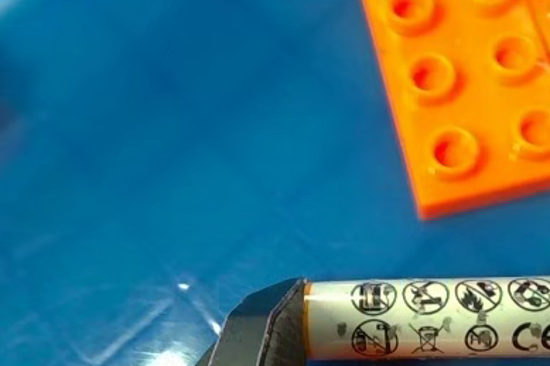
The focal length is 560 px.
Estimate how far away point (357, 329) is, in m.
0.097
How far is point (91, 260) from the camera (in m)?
0.125
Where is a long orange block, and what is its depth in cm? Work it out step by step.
Location: (485, 125)
Endpoints: (383, 77), (538, 36)
Size in pixels = sqrt((538 - 383)**2 + (77 - 36)**2) = 160 px
Actual size ~ 3.1 cm
Depth = focal length * actual size / size in pixels = 560 * 3.1 / 160 = 10.8 cm
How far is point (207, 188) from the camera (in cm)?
12.5
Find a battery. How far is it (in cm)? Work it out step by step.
Location: (463, 315)
Endpoints: (445, 278), (446, 356)
Size in pixels = sqrt((446 - 445)**2 + (356 - 278)**2) = 78 px
Actual size ~ 1.4 cm
Depth = focal length * actual size / size in pixels = 560 * 1.4 / 78 = 10.1 cm
